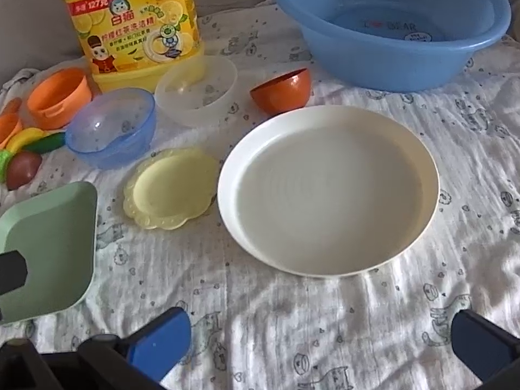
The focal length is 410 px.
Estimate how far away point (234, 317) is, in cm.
28.7
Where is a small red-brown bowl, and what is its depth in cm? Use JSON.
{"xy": [280, 88], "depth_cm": 38.1}
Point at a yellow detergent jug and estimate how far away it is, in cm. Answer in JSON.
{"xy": [130, 7], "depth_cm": 36.3}
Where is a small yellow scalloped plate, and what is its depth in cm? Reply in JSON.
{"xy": [171, 189], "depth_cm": 36.3}
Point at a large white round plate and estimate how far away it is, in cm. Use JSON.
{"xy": [329, 189], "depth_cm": 35.6}
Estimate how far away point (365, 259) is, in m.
0.312
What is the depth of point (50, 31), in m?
0.506
